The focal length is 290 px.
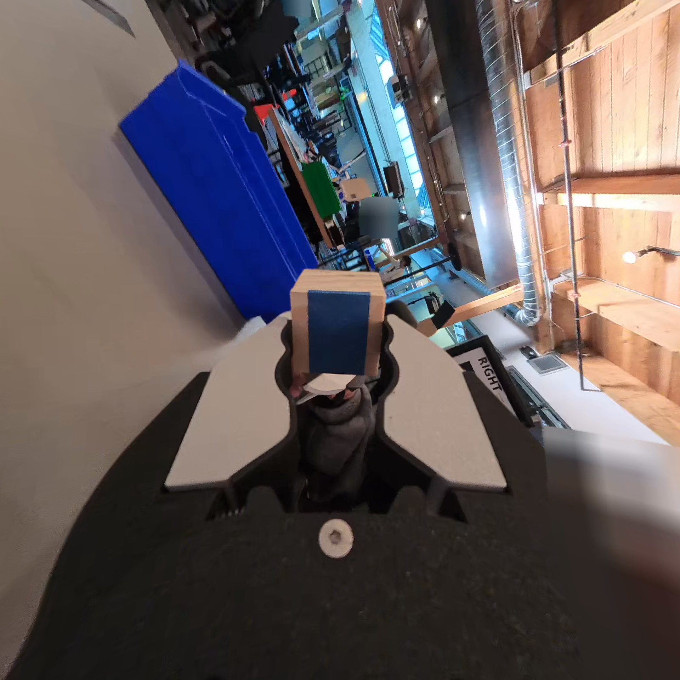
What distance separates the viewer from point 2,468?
5.71 inches

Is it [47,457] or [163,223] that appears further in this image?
[163,223]

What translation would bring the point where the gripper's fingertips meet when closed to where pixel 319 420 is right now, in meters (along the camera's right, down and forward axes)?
(-0.029, 0.131, 0.286)

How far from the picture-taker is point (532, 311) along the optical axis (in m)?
4.077

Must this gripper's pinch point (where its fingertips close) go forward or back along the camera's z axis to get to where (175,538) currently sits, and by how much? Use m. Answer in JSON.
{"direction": "back", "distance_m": 0.091}

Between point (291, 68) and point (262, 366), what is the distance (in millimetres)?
6475

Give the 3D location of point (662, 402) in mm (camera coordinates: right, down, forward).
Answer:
(3739, 721, 3308)

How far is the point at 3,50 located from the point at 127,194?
0.377ft

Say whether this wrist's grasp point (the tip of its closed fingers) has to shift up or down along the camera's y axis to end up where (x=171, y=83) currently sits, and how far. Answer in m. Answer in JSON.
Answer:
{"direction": "up", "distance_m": 0.250}

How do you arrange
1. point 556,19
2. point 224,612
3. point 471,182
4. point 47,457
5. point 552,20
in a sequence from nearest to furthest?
point 224,612 < point 47,457 < point 556,19 < point 552,20 < point 471,182

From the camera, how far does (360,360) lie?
0.128 m

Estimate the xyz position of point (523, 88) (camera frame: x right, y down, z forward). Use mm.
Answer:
(1912, -2622, 2977)

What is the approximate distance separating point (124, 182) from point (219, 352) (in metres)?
0.202

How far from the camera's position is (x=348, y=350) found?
126 millimetres

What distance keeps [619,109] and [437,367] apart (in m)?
4.183

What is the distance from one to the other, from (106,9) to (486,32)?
3871 mm

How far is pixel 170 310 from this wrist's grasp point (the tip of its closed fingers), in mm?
231

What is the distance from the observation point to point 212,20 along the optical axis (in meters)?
3.082

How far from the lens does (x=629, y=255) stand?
2.837 metres

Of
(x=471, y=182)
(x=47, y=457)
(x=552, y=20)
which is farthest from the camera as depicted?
(x=471, y=182)

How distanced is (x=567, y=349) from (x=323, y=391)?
5.411 m

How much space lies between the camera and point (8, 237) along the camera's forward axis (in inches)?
7.22

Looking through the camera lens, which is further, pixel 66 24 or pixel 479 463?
pixel 66 24

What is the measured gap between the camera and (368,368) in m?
0.129

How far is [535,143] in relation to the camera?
3.460 metres

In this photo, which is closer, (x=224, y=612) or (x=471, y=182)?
(x=224, y=612)

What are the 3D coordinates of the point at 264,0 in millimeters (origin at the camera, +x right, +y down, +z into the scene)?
(-753, -3367, 2827)
